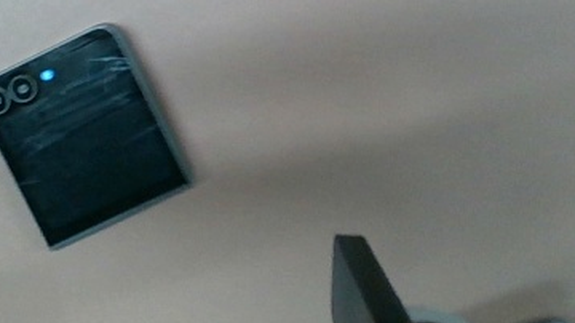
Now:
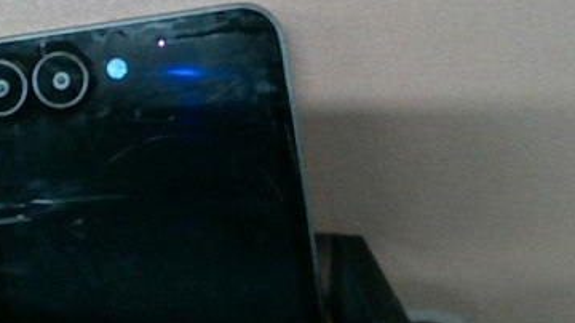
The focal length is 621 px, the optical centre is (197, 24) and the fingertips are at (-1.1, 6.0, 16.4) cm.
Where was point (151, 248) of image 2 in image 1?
[92, 156]
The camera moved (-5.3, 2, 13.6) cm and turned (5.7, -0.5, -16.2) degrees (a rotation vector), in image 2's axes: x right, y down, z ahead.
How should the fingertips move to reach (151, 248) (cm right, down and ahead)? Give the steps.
Match in image 1: (92, 156)
Lens distortion: small
Without the rotation = (92, 156) rotated by (-5.7, 0.5, 16.2) degrees = (53, 186)
Disparity in x = 53 − 151 = -98 px
Pixels from centre = 53 − 197 = -144 px
Depth = (focal length × move right − pixels from centre × move ahead) ÷ disparity = (621 × (-5.3) − (-144) × 13.6) ÷ (-98) = (-3291.3 − (-1958.4)) ÷ (-98) = -1332.9 ÷ (-98) = 13.6 cm
Right of the camera = (x − centre x) × depth ÷ focal length = (151 − 197) × 13.6 ÷ 621 = -1.0 cm
Down from the camera = (y − centre y) × depth ÷ focal length = (248 − 24) × 13.6 ÷ 621 = 4.9 cm
Offset = (right, down, depth) − fingertips = (-1.0, 4.9, 13.6) − (-1.1, 6.0, 16.4) = (0.1, -1.1, -2.8) cm
If I closed now, would that point be between the fingertips? maybe
